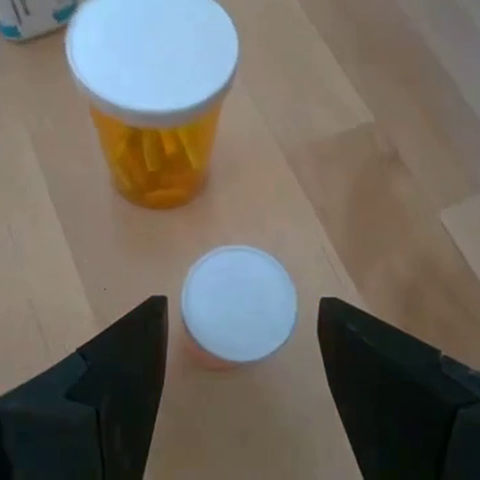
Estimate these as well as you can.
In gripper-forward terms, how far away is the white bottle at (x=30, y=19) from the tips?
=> roughly 0.106 m
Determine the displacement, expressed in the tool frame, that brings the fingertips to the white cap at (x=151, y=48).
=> 0.024 m to the left; 0.063 m up; 0.026 m forward
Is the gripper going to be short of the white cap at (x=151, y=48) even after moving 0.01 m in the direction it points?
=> yes
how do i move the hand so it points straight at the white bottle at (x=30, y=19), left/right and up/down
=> 0.084 m to the left; 0.079 m up
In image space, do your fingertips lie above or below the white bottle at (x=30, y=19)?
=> below
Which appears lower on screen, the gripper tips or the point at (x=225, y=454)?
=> the point at (x=225, y=454)
